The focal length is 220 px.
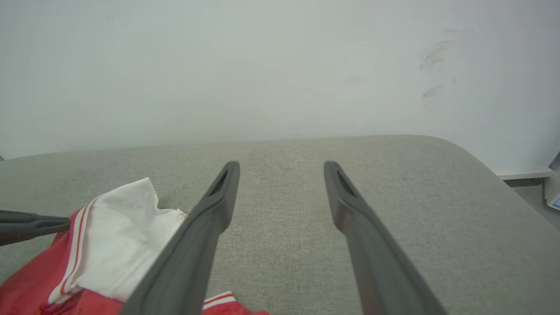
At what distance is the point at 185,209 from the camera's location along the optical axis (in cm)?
28.3

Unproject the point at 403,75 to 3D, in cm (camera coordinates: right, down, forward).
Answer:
(30.2, -19.3, 51.2)

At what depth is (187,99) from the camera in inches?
21.98

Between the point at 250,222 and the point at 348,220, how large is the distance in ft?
0.655

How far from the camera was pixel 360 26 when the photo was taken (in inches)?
17.97

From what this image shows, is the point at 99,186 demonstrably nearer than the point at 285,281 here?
No

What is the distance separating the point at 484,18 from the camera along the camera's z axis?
43.6 centimetres

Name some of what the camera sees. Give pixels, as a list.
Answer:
- garment (31,284)

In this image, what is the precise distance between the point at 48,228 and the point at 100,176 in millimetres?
190

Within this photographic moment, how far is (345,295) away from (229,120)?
49.7 cm

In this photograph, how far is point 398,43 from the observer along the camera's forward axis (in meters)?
0.473

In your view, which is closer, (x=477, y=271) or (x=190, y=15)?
(x=477, y=271)

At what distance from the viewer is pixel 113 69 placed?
1.695 ft

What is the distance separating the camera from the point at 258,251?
0.755ft

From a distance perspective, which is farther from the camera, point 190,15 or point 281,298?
point 190,15

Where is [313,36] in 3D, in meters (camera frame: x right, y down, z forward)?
(0.077, -0.263, 0.469)

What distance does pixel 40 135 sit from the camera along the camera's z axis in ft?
2.089

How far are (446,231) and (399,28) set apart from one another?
16.94 inches
